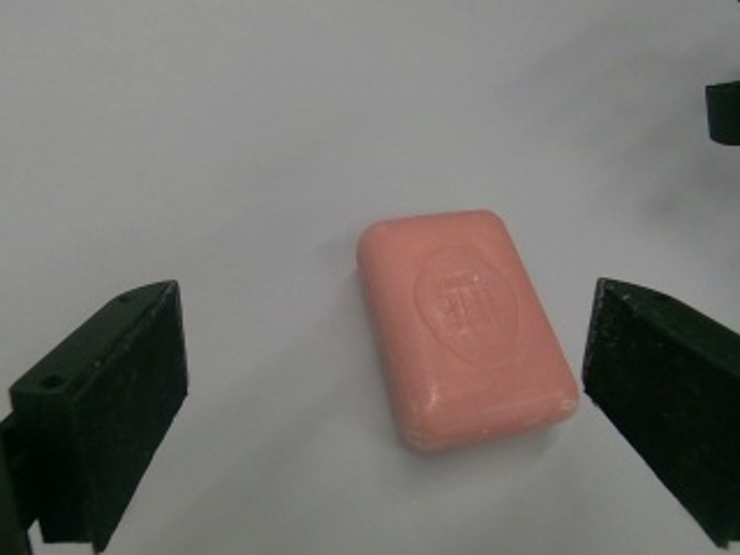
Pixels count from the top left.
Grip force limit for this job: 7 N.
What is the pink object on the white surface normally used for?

Washing hands or body.

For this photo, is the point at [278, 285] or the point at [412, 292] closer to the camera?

The point at [412, 292]

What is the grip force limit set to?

7 N.

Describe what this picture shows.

A pink bar of soap with an oval stamped on top lies on a plain pale surface, with dark gripper fingers on either side.

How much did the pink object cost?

The photo can't tell.

